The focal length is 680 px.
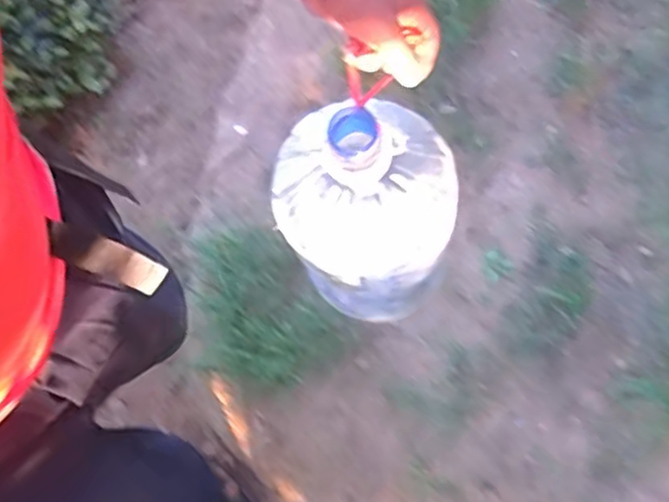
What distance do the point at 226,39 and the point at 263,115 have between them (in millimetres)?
344

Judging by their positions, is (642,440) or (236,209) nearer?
(642,440)

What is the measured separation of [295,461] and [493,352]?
0.420 meters

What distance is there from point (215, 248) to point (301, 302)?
197mm

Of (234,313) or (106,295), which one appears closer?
(106,295)

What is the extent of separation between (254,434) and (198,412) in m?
0.163

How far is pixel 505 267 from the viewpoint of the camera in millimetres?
1361

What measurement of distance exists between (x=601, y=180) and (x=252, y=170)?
0.739 meters

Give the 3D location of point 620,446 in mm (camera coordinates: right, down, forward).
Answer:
(513, 350, 1223)

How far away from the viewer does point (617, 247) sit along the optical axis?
54.50 inches

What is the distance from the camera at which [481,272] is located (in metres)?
1.375

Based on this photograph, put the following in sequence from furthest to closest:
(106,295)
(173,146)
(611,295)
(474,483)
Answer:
1. (173,146)
2. (611,295)
3. (474,483)
4. (106,295)

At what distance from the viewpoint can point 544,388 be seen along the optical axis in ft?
4.218

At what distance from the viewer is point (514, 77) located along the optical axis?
155.9cm

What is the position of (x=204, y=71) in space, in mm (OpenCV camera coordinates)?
(-327, -452, 1718)

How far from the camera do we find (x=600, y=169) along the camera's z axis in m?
1.461

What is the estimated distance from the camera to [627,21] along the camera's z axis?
1595 millimetres

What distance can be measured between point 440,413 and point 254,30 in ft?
3.445

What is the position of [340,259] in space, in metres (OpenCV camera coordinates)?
(0.007, 0.010, 0.810)

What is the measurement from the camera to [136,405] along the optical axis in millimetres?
1383

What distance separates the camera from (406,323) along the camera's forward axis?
4.339 feet

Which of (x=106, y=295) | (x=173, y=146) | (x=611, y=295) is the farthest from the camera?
(x=173, y=146)

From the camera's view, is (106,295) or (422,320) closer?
(106,295)
